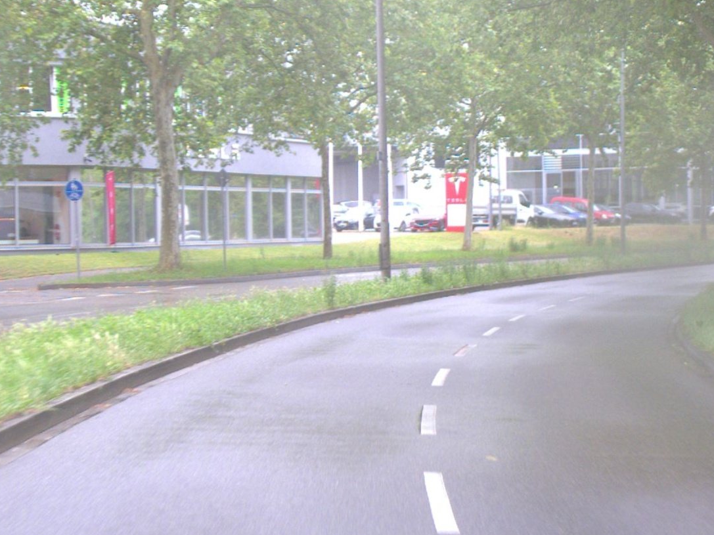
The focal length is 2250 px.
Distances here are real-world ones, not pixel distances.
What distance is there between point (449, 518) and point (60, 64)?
177 ft

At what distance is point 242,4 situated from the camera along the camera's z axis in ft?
193

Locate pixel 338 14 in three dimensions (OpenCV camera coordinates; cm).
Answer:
(-60, -815, 7299)

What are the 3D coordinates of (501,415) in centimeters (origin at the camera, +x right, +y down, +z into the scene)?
(128, 131, 2003)

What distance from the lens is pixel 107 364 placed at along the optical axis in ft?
69.8

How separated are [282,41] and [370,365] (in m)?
43.0

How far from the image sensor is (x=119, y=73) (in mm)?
67752

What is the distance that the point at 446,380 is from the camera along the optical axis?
81.9 ft

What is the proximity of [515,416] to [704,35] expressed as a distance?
37.2 m

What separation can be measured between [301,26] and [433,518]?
60.8m

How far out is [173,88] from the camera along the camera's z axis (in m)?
65.5

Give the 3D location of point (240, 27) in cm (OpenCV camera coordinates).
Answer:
(-338, -693, 6540)

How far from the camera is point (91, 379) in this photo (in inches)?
786

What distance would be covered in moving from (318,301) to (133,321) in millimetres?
13993

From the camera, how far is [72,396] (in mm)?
18243

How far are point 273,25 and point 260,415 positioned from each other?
52.8 metres

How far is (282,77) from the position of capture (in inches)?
2718

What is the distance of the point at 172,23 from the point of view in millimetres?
65674
